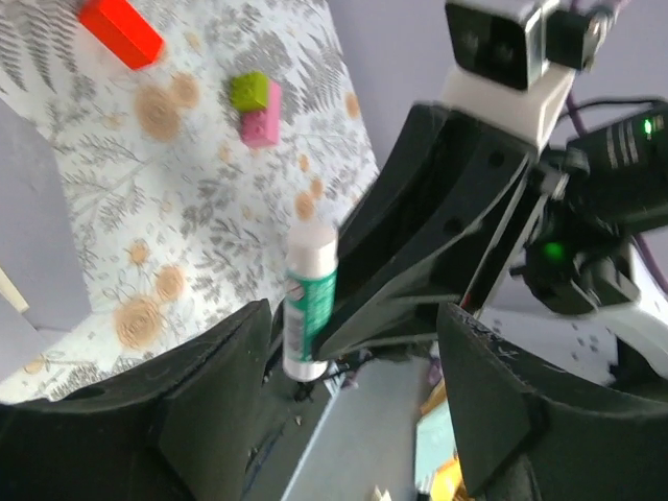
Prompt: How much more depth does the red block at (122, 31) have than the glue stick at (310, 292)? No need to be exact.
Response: about 16 centimetres

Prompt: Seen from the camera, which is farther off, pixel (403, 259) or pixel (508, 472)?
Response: pixel (403, 259)

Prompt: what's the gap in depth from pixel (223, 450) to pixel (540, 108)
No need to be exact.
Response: about 10 centimetres

